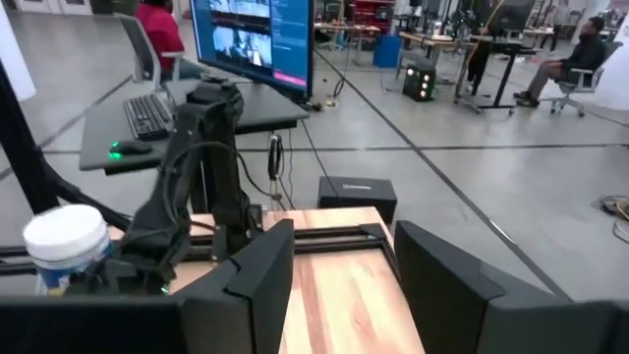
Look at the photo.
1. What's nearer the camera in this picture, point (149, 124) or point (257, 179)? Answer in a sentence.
Comparing point (149, 124) with point (257, 179), the nearer to the camera is point (149, 124).
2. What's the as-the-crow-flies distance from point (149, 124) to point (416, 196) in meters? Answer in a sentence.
distance from point (149, 124) to point (416, 196) is roughly 2.15 m
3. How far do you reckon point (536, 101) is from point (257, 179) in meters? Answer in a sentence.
The Euclidean distance from point (536, 101) to point (257, 179) measures 4.57 m.
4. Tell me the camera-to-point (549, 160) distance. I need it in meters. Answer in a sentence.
The z-distance from the camera to point (549, 160) is 3.51 m.
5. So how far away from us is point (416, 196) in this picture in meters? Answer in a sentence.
In camera coordinates, point (416, 196) has a depth of 2.70 m.
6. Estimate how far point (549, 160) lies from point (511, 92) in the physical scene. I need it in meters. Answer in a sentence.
Between point (511, 92) and point (549, 160), the distance is 2.20 m.
